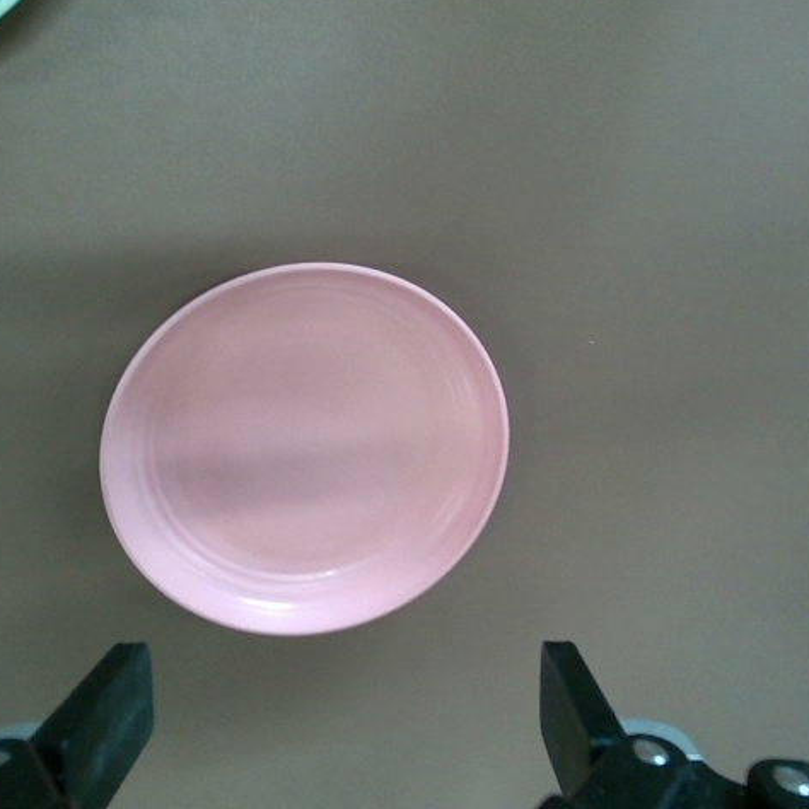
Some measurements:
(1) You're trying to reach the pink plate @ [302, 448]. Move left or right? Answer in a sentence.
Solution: To center on the pink plate @ [302, 448], the arm must translate left.
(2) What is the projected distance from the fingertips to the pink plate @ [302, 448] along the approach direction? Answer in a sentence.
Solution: Along the gripper's pointing direction, the pink plate @ [302, 448] lies ahead of the fingertips by 7.1 in.
